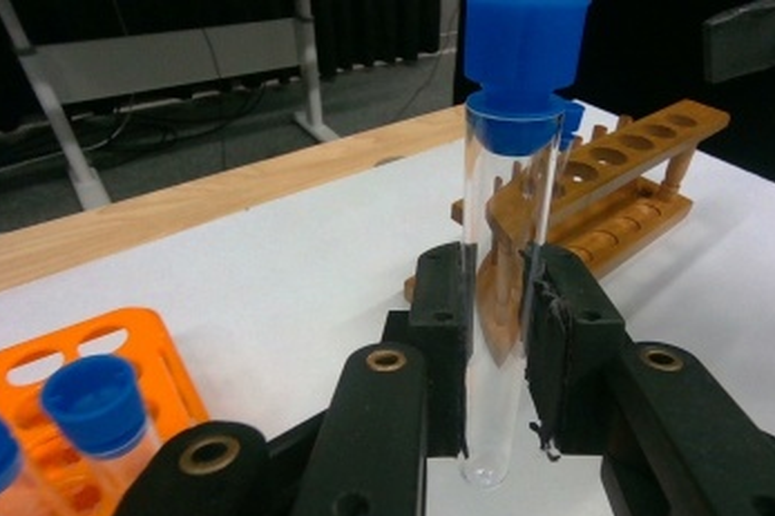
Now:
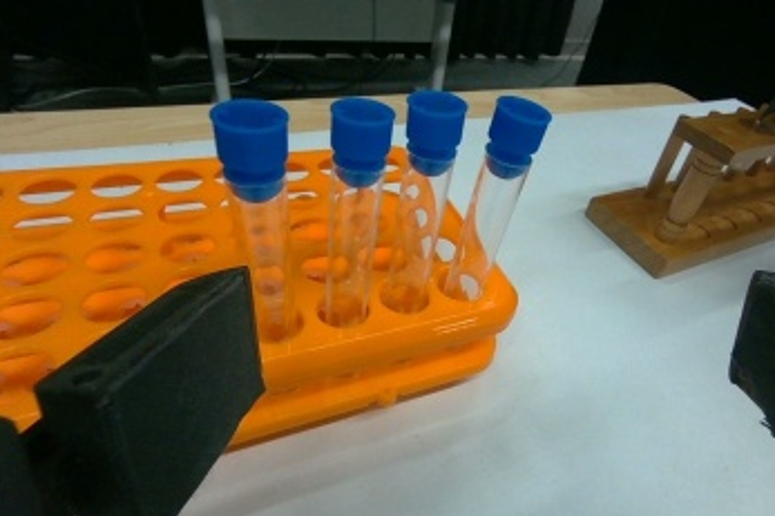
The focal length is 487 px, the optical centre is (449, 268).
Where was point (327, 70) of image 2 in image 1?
[198, 111]
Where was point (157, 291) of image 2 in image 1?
out of view
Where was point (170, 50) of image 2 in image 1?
[7, 124]
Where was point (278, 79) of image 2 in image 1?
[143, 132]
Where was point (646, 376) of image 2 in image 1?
[466, 512]
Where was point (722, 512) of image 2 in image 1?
out of view
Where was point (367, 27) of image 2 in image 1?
[225, 63]
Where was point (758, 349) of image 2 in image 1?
on the gripper
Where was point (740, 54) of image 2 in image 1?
[593, 34]
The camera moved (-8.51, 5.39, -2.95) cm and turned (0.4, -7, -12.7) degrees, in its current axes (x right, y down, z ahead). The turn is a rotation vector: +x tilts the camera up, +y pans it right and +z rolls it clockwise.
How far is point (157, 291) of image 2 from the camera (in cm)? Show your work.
In image 1: out of view, so can't triangulate
Estimated depth ≈ 15.9 cm
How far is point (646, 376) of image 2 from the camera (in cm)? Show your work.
In image 1: (466, 512)
Lens distortion: small
Corrected for the turn = (466, 512) rotated by (-0.4, 7, 12.7) degrees = (471, 522)
Disparity in x = 471 − 646 = -175 px
Pixels from centre = 471 − 449 = 22 px
Depth = (focal length × move right − pixels from centre × move ahead) ÷ disparity = (487 × (-8.51) − 22 × (-2.95)) ÷ (-175) = (-4144.37 − (-64.9)) ÷ (-175) = -4079.47 ÷ (-175) = 23.3 cm
